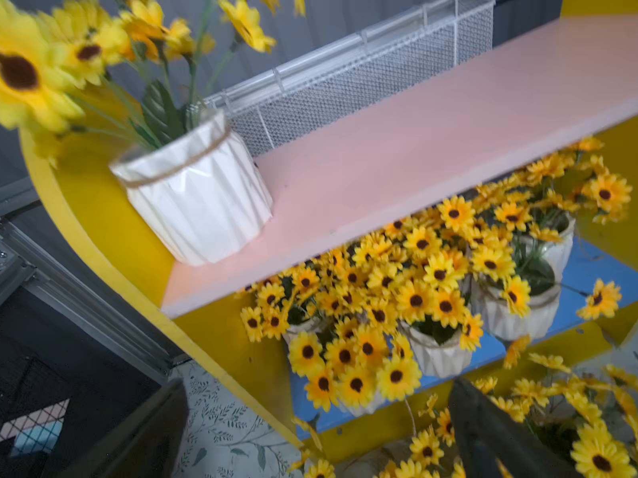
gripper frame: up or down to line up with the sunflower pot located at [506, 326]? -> down
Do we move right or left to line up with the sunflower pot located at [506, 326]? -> right
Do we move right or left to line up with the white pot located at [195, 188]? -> left
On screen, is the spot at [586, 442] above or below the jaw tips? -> below
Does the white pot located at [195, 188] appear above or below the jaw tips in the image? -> above
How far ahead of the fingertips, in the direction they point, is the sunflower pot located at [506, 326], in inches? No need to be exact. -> 7 in
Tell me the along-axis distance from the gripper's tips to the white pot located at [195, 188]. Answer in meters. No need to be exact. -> 0.10 m
